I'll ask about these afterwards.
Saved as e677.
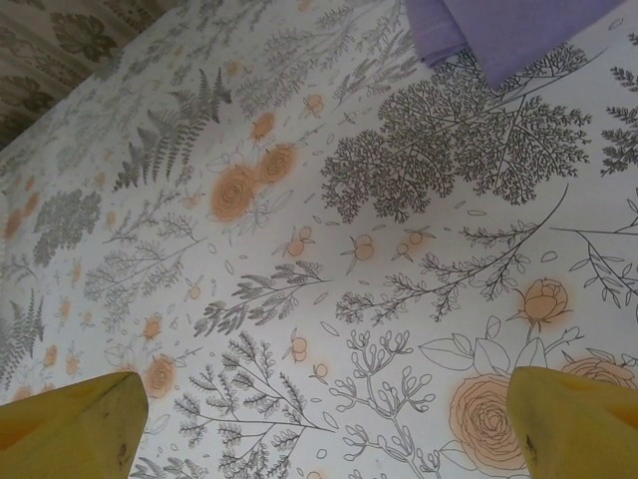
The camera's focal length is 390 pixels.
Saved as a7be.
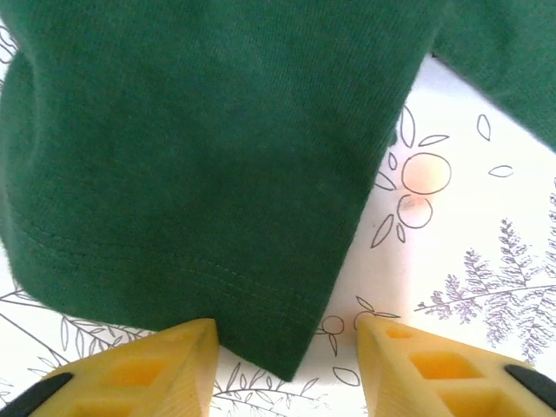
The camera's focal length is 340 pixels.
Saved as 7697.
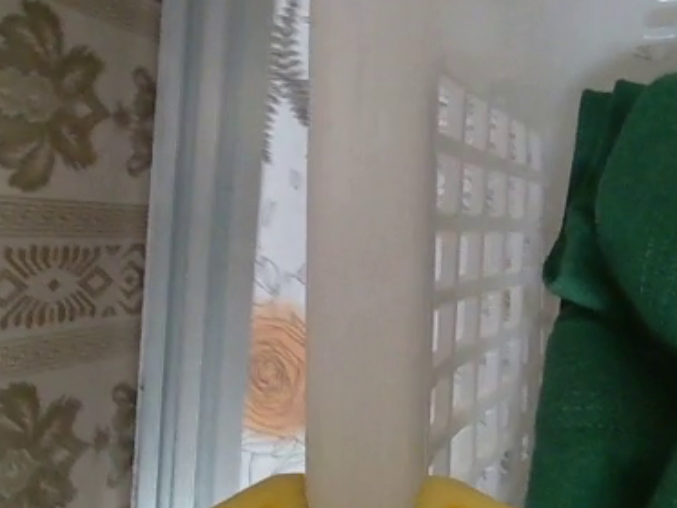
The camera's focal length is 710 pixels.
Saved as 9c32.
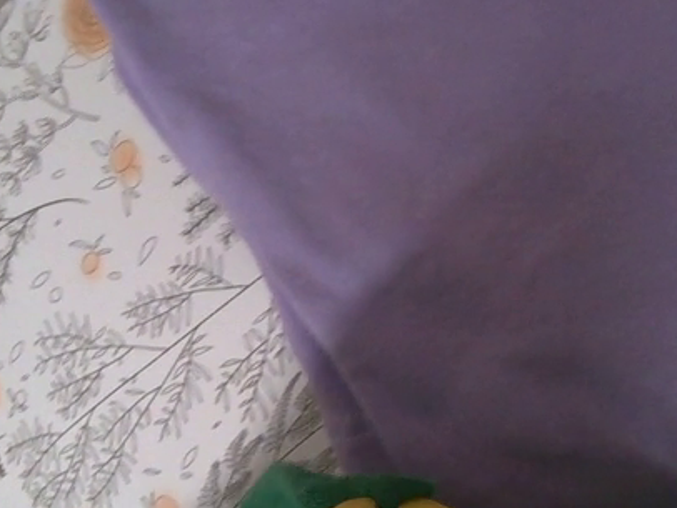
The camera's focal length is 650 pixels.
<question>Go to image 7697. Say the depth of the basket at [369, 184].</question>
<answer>8.2 centimetres</answer>
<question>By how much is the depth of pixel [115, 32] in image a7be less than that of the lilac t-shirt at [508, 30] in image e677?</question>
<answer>11.2 centimetres</answer>
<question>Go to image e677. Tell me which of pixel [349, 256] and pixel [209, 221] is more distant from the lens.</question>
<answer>pixel [209, 221]</answer>
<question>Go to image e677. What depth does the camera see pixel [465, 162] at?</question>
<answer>20.7 centimetres</answer>
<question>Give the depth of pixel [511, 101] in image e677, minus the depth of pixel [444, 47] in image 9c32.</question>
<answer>5.6 centimetres</answer>
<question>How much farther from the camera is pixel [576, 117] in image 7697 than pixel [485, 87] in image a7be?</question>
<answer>10.7 centimetres</answer>
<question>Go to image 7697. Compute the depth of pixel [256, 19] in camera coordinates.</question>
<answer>24.1 centimetres</answer>
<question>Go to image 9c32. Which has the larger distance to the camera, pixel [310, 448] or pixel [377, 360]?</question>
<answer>pixel [310, 448]</answer>
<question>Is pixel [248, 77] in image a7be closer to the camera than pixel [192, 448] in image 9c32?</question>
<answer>yep</answer>
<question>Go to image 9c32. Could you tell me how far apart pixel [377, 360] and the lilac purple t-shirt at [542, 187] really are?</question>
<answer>5.9 centimetres</answer>
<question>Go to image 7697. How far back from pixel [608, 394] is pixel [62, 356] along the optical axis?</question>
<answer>11.1 centimetres</answer>
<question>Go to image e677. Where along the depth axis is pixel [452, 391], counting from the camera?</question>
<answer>17.9 centimetres</answer>
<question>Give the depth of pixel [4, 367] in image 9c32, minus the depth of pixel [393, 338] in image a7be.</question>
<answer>19.8 centimetres</answer>
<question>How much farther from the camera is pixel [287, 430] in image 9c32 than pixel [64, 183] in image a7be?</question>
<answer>12.2 centimetres</answer>
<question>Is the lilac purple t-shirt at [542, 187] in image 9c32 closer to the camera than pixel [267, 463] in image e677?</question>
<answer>yep</answer>
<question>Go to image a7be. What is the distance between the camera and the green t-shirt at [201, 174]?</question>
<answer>8.5 centimetres</answer>
